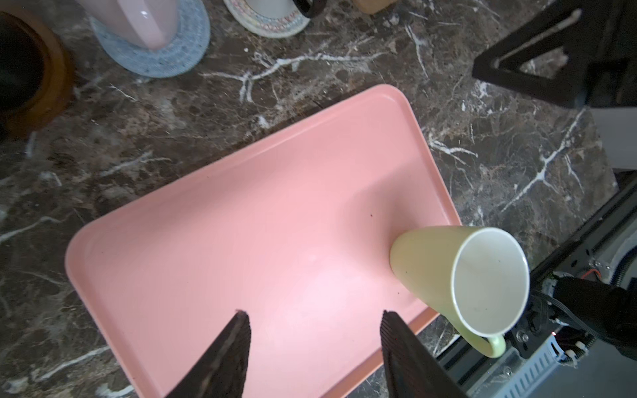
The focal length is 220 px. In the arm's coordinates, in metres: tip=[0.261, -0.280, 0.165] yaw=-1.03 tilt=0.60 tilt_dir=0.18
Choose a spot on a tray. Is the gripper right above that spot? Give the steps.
Tray: pixel (275, 206)
Going straight down, the gripper lands at: (279, 263)
Offset right in the image ≈ -0.005 m
Offset up in the image ≈ 0.057 m
Image right, in the arm's axes = (cos(yaw), sin(yaw)) = (cos(-1.03), sin(-1.03)) = (0.515, -0.857)
Image up, in the arm's axes = (-sin(yaw), cos(yaw)) = (0.857, 0.515)
Move = offset right * image right + offset up * image up = -0.005 * (0.515, -0.857) + 0.057 * (0.857, 0.515) = (0.046, 0.034) m
Goal = tip + move = (0.261, -0.280) + (0.046, 0.034) = (0.307, -0.246) m
Distance to move = sqrt(0.046^2 + 0.034^2) = 0.057 m
Lined up (within 0.02 m)? 0.057 >= 0.02, so no
